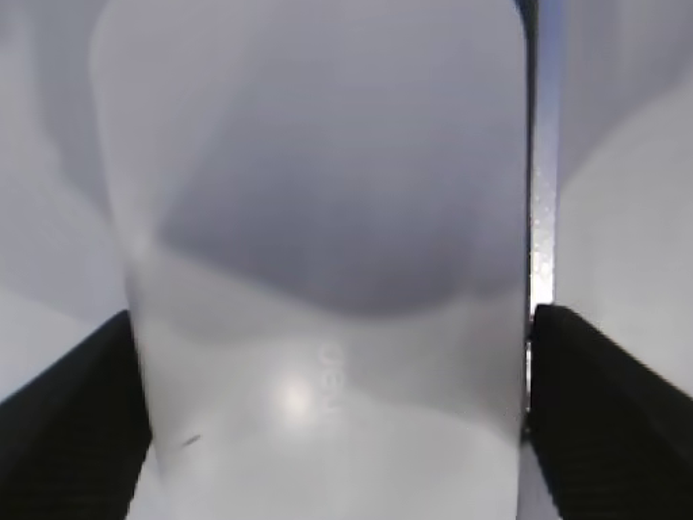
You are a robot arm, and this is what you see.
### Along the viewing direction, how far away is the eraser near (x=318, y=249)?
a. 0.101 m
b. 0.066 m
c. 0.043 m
a. 0.101 m

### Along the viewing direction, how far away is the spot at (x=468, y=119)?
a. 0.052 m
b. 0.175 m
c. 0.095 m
c. 0.095 m

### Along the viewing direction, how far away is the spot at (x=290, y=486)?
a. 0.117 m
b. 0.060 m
a. 0.117 m

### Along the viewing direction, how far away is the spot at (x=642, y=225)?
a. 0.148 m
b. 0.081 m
a. 0.148 m

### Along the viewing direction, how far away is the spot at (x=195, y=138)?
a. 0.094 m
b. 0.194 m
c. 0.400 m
a. 0.094 m

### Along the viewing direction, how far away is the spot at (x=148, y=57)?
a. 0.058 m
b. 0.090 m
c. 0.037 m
b. 0.090 m

